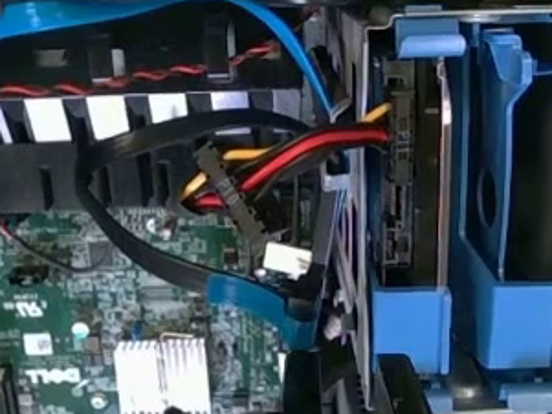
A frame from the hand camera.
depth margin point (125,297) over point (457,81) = 0.128 m.
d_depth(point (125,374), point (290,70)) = 0.121 m.
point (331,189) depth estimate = 0.252 m.
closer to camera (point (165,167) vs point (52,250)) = Point (165,167).
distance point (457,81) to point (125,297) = 0.199 m.
